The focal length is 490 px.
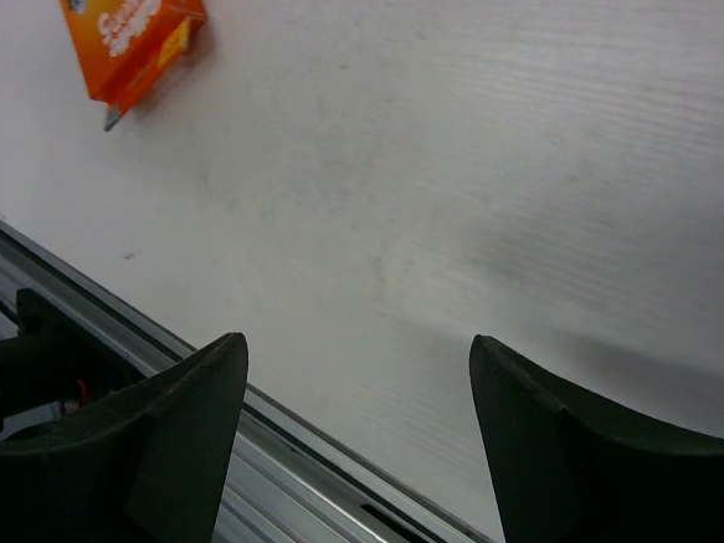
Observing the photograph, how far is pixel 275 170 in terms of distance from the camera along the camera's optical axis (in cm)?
26.4

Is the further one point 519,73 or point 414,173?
point 414,173

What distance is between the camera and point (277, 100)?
0.257m

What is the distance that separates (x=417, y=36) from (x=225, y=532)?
13.06 inches

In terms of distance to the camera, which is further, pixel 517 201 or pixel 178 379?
pixel 517 201

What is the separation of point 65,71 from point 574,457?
1.439 feet

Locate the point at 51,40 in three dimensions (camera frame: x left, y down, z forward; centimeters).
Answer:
(24.4, -18.2, 38.0)

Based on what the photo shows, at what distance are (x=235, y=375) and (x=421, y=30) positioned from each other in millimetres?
160

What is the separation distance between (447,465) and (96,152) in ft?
1.087

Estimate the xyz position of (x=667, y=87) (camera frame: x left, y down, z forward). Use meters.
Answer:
(-0.100, -0.060, 0.160)

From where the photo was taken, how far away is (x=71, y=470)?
6.0 cm

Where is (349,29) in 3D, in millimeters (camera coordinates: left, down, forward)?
(6, -112, 226)

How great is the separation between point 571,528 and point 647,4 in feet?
0.541

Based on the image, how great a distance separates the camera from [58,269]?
43.4 cm

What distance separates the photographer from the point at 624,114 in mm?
169

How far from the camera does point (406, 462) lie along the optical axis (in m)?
0.242

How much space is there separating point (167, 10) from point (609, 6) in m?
0.220

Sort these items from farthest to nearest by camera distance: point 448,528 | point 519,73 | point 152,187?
point 152,187 > point 448,528 > point 519,73

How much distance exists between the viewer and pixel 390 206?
0.227 m

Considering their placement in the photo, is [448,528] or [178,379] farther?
[448,528]

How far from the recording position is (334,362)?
26.0 centimetres

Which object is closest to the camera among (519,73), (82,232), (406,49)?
(519,73)

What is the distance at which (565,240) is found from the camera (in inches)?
7.30
